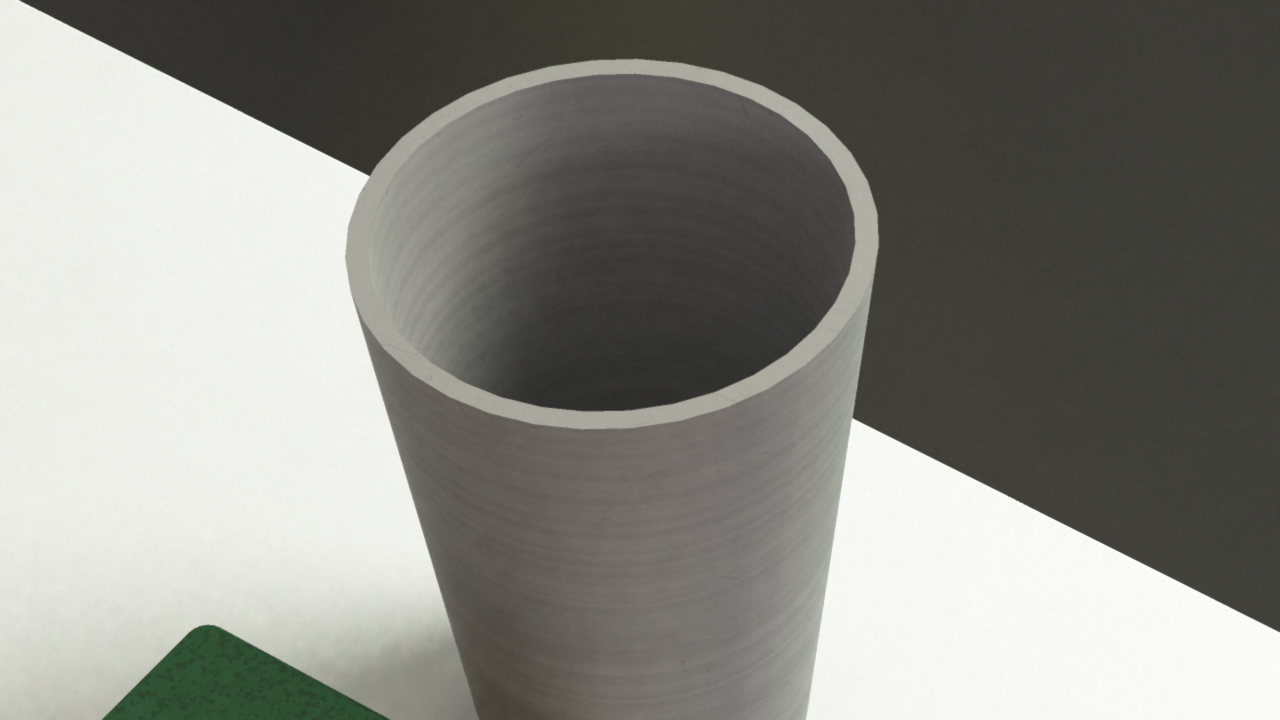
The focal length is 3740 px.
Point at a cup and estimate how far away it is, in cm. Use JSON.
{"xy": [622, 304], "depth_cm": 53.2}
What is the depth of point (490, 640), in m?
0.510
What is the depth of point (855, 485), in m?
0.582
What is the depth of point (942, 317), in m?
1.467
